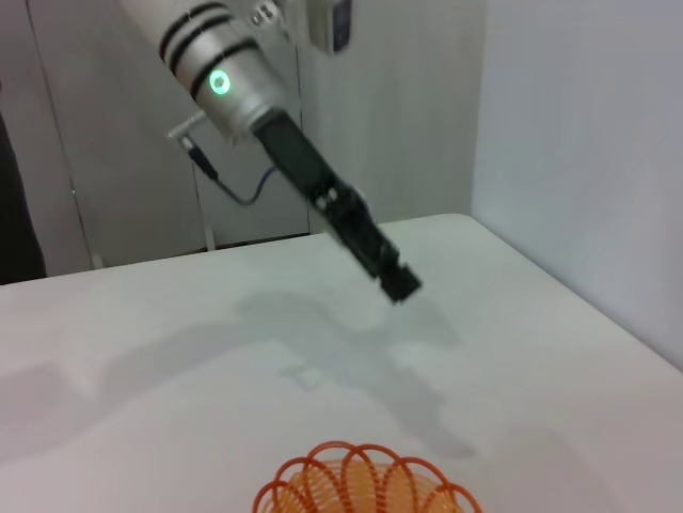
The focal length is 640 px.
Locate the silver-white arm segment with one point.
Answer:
(220, 74)

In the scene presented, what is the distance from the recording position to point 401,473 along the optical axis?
1.355 feet

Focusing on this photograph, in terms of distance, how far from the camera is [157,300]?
0.69 m

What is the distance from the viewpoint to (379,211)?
164.2 centimetres

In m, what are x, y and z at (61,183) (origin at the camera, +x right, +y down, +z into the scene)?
(-0.800, -0.208, 1.815)

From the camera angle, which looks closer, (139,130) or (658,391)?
(658,391)

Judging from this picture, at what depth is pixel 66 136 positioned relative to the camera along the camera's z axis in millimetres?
1765

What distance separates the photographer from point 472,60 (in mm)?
1103

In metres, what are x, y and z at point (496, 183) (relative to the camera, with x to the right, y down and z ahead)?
(0.192, -0.097, 0.838)

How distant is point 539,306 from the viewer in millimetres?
689

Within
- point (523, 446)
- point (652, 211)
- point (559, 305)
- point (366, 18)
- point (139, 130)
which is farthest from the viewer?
point (139, 130)

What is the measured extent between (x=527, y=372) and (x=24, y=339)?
1.563 ft

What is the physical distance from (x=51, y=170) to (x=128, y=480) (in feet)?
5.01

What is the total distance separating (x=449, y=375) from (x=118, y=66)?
58.44 inches

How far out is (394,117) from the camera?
1.44 m

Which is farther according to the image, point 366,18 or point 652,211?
point 366,18

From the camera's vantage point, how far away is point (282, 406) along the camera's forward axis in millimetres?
542

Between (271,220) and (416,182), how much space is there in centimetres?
92.0
